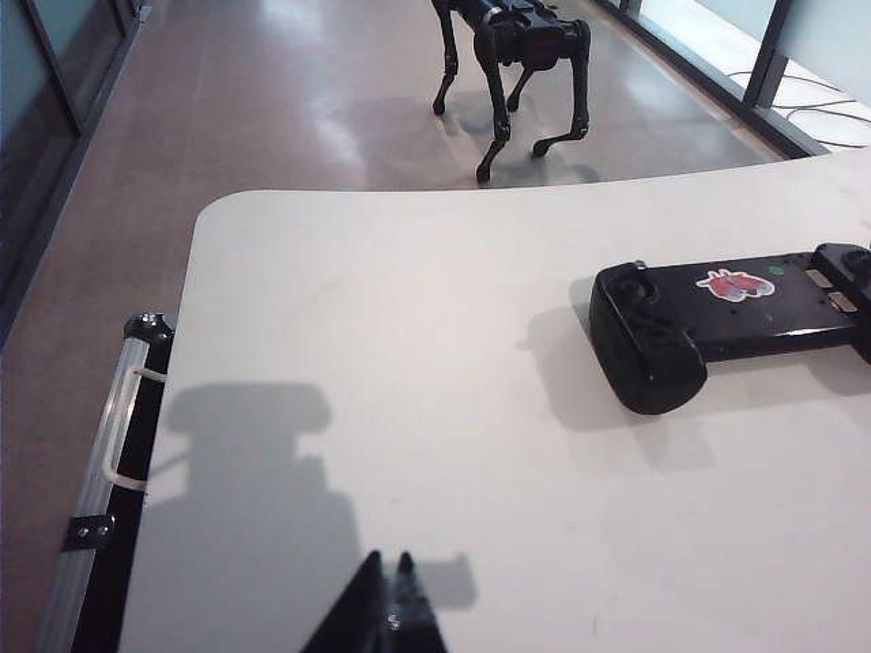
Is the gap between the fingertips and the remote control at 708,320 smaller than 700 mm? Answer in JSON.
=> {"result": true}
